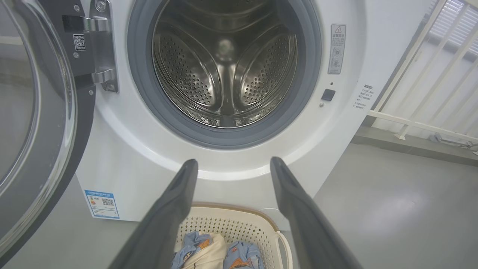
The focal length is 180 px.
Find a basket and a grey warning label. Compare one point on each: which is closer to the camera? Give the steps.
Basket: pixel (241, 224), depth ~ 51.6 cm
Grey warning label: pixel (337, 34), depth ~ 31.0 cm
Depths: 31.0 < 51.6
Closer to the camera: grey warning label
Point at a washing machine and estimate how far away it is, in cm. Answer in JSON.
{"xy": [145, 92], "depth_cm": 33.9}
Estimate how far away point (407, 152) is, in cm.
147.1
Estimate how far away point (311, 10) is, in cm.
28.6
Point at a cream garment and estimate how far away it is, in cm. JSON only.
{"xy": [208, 259], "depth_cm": 42.0}
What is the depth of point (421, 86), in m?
1.313
